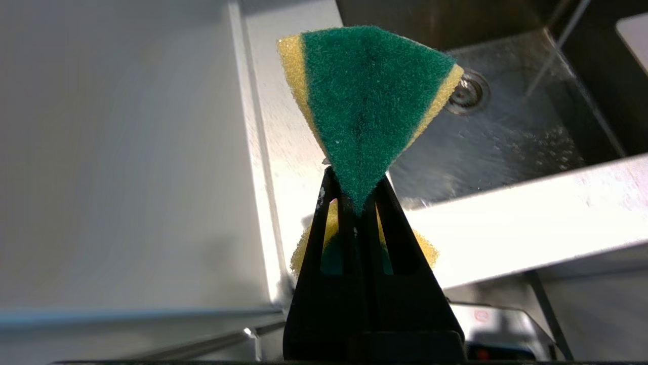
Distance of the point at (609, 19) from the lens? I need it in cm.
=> I'd say 60.3 centimetres.
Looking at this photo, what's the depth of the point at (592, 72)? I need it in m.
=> 0.663 metres from the camera.
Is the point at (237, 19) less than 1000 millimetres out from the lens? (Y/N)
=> Y
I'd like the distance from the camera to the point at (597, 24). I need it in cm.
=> Roughly 62.6 centimetres.
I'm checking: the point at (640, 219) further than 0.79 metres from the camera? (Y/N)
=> N
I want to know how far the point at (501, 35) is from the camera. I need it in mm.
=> Depth: 719 millimetres.
